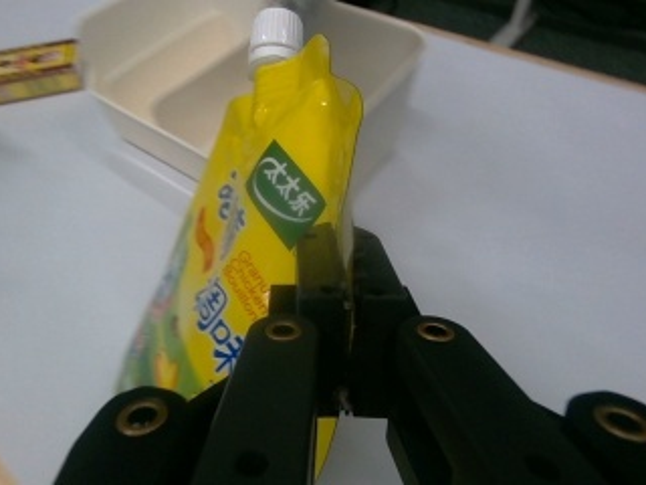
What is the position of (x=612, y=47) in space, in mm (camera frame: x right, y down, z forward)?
(993, -671, 1580)

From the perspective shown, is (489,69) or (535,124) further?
(489,69)

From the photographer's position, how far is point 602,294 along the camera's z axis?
27.9 centimetres

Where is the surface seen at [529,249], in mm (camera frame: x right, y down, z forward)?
(135, 5, 298)

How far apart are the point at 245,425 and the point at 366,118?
229 mm

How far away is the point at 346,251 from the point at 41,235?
0.30 metres

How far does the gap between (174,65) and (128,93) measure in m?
0.05

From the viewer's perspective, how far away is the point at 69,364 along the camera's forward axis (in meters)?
0.25

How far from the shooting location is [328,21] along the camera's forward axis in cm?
32.7

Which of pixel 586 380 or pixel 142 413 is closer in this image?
pixel 142 413

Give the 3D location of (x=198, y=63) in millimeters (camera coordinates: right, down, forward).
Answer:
(-108, -155, 373)

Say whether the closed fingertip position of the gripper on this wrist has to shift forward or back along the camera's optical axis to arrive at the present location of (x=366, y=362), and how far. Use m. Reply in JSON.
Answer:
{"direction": "back", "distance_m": 0.032}

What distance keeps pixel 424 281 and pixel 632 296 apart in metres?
0.12

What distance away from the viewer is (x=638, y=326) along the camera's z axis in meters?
0.27

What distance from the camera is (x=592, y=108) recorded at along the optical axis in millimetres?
387

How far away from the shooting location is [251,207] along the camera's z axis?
11.9cm

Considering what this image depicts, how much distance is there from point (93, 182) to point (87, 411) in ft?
0.60

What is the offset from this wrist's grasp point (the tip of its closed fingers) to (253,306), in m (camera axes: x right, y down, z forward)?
(-0.019, 0.011, 0.004)

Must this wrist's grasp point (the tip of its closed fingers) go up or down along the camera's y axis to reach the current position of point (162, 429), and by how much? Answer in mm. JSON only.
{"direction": "down", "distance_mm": 17}

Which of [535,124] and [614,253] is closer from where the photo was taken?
[614,253]

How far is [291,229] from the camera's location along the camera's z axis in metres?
0.11

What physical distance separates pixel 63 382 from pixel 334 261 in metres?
0.23

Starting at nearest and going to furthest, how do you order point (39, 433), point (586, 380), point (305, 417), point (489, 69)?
point (305, 417) < point (39, 433) < point (586, 380) < point (489, 69)

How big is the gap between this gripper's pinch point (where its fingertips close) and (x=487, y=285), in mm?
199

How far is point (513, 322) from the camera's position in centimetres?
26.7

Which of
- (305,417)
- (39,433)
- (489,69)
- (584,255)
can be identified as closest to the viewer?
(305,417)

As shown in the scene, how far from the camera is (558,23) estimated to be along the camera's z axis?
167.5cm
